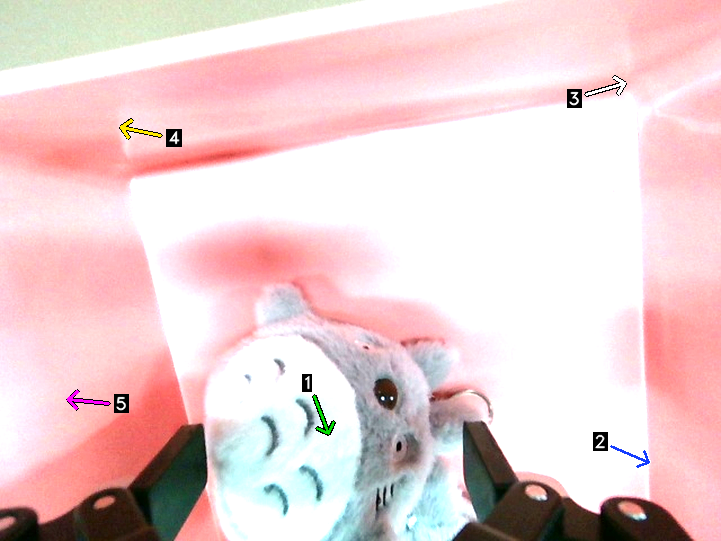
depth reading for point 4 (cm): 12.8
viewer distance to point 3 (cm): 16.4
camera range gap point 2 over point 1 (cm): 6.4
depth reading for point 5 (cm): 15.2
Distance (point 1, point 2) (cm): 16.1
